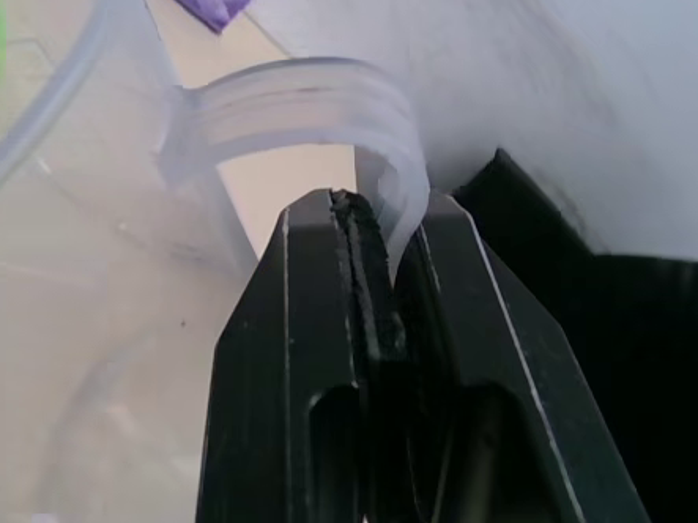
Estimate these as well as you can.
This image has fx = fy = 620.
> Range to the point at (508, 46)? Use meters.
0.689 m.
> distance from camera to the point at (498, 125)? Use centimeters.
76.6 cm.
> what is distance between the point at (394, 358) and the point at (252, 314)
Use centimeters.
1.5 cm.
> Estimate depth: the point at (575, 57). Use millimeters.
704 mm.
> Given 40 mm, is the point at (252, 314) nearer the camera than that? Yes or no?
No.
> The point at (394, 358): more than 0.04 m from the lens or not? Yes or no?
Yes.
